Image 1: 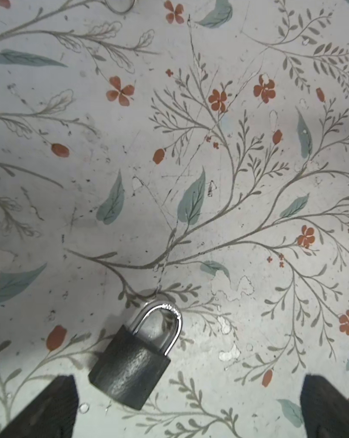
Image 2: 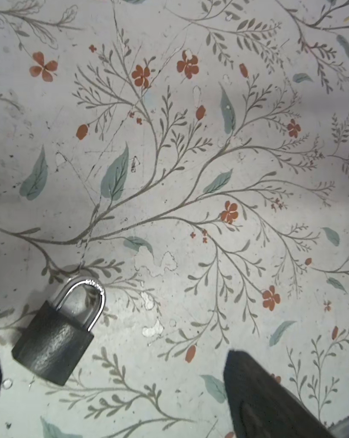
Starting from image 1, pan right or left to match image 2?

Right.

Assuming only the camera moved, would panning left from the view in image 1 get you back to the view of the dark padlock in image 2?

No.

